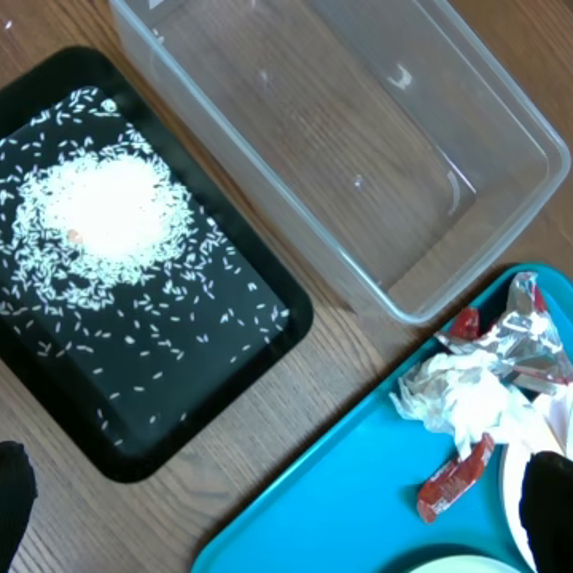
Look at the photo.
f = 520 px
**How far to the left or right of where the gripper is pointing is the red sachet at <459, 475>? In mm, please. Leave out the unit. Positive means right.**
+143

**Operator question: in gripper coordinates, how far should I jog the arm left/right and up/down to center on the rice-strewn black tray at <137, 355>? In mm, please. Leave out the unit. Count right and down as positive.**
-106, +144

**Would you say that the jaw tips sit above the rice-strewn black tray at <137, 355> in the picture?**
no

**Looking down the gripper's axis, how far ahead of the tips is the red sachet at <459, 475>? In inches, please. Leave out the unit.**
9.1

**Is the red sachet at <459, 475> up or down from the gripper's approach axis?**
down

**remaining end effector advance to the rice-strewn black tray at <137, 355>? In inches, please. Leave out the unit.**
10.0

